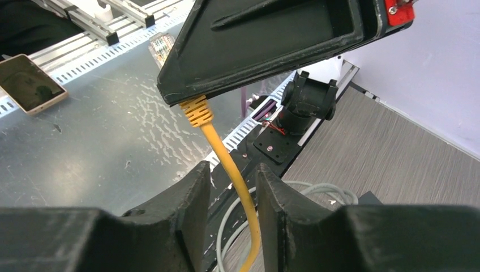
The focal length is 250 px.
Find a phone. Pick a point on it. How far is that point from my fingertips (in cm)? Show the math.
Where the fingertips would meet: pixel (232, 169), depth ≈ 14.9 cm
Phone: pixel (29, 82), depth ≈ 49.2 cm
Ahead = object depth − fingertip depth = 49.2 − 14.9 = 34.3 cm
Right of the fingertips ≈ -42.0 cm
Down from the fingertips ≈ -13.3 cm
Total distance = √(ahead² + right² + down²) = √(34.3² + (-42.0)² + (-13.3)²) = 55.8 cm
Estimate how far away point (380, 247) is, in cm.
3.1
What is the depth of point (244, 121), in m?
0.520
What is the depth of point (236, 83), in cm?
10.0
